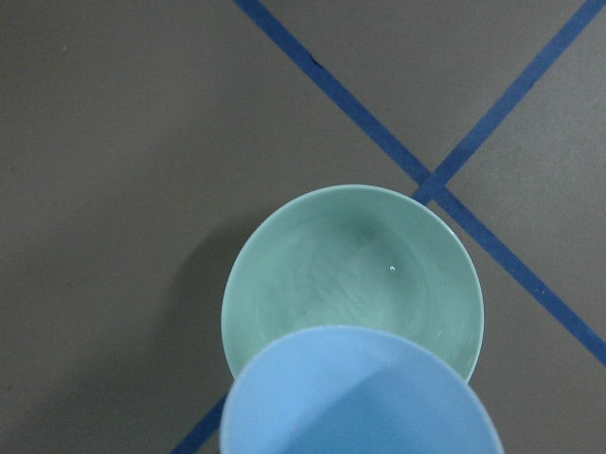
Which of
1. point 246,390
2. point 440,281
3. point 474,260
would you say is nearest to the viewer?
point 246,390

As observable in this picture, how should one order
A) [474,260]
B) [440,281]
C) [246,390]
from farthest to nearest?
[474,260] → [440,281] → [246,390]

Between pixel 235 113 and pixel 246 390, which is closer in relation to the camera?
pixel 246 390

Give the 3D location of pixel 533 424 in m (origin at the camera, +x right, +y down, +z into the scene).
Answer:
(0.131, 0.113, 0.247)

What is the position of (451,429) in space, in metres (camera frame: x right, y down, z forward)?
(0.055, 0.077, 0.163)

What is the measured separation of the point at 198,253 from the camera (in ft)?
0.782

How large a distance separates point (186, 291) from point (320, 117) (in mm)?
121

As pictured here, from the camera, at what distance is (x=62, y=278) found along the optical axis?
233 mm

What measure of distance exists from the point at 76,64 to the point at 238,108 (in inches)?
3.53

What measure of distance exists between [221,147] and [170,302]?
3.50 inches

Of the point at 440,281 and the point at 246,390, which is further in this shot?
the point at 440,281

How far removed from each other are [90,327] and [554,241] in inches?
10.37

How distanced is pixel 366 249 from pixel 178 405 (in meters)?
0.132

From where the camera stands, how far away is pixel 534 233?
251mm

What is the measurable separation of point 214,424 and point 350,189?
0.480ft

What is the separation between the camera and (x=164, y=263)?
0.237 metres

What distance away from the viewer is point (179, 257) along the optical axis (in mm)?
238

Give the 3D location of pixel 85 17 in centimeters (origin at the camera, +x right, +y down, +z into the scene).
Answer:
(-11.8, -11.3, 23.5)

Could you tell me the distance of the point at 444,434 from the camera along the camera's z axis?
16.4 centimetres

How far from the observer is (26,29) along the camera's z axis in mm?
234

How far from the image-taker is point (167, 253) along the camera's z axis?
0.237 metres

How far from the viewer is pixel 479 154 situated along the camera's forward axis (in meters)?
0.250

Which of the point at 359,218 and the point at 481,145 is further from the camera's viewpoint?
the point at 481,145
